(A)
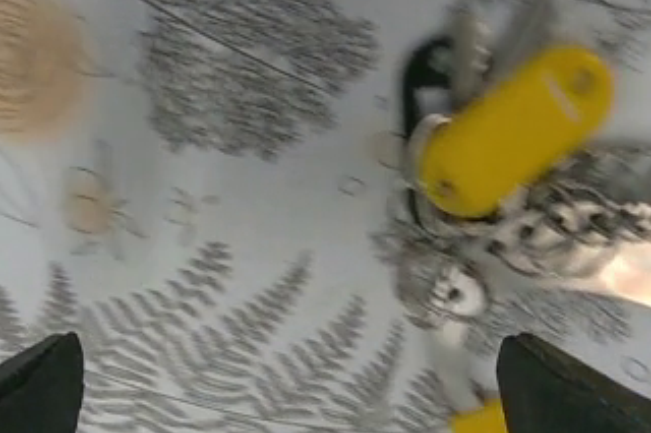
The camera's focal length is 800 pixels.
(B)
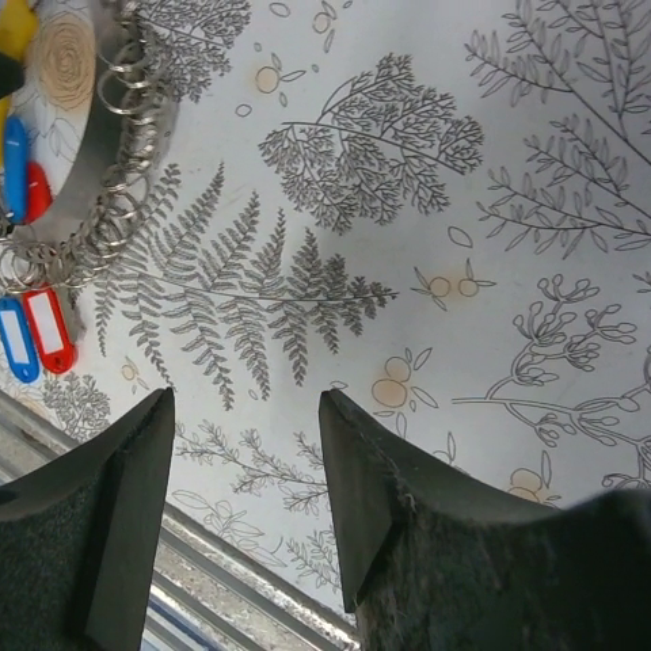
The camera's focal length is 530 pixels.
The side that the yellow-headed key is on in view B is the left.
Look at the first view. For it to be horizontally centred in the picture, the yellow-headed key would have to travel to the left.
